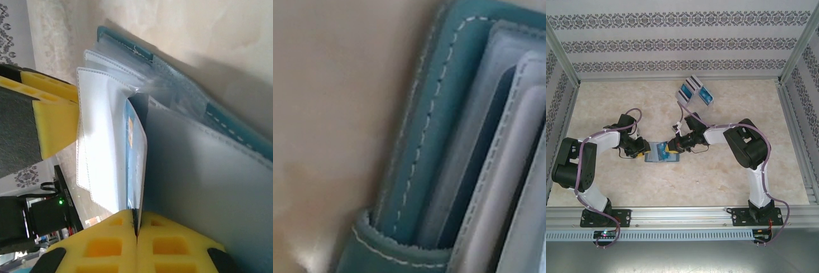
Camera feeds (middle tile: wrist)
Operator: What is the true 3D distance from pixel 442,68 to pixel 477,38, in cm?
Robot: 0.8 cm
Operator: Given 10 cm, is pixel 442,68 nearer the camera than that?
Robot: yep
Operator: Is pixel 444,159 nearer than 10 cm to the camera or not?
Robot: yep
